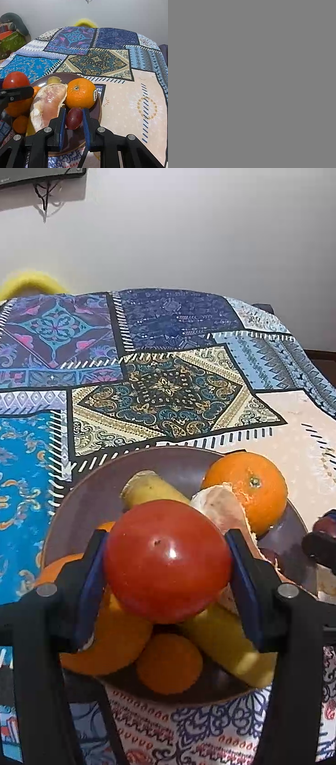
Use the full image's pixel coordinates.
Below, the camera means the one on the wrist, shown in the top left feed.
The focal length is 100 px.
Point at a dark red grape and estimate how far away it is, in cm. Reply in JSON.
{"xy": [74, 118], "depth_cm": 11.1}
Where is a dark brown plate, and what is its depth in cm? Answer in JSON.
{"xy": [97, 111], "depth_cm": 17.3}
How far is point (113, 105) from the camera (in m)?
0.193
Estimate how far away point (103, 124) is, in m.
0.172
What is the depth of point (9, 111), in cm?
16.4
